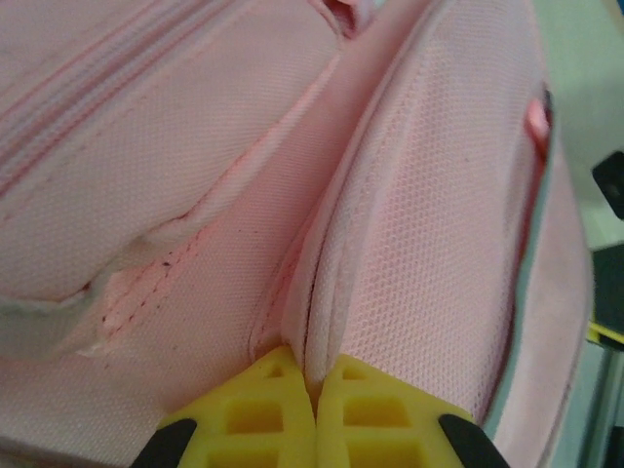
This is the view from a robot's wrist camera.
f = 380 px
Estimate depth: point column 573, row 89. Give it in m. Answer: About 0.524 m.
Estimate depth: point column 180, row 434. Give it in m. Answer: About 0.059 m.
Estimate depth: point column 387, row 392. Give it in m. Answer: About 0.072 m.
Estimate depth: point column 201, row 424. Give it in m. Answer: About 0.062 m.
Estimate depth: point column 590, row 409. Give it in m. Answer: About 0.440 m.
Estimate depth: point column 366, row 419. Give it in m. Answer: About 0.072 m.
